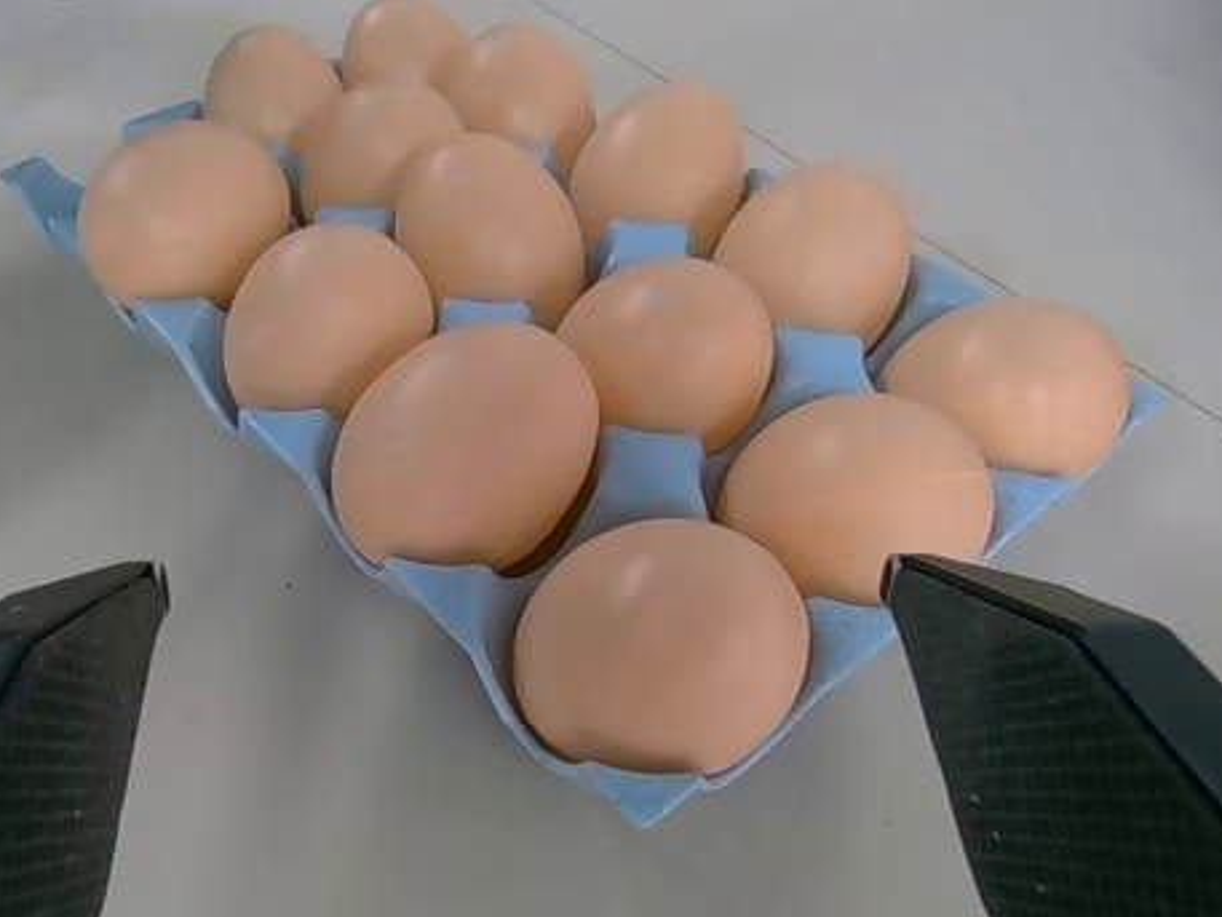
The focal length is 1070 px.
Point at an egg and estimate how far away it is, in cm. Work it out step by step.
Pixel: (466, 450)
Endpoints: (342, 439), (593, 450)
Span in pixels = sqrt((593 - 342)^2 + (450 - 439)^2) = 251 px
Actual span ≈ 4.3 cm
Distance = focal length * actual span / span in pixels = 1070 * 4.3 / 251 = 18.3 cm
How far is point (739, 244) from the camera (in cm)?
23.1
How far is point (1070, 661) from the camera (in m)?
0.073
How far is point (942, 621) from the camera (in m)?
0.093
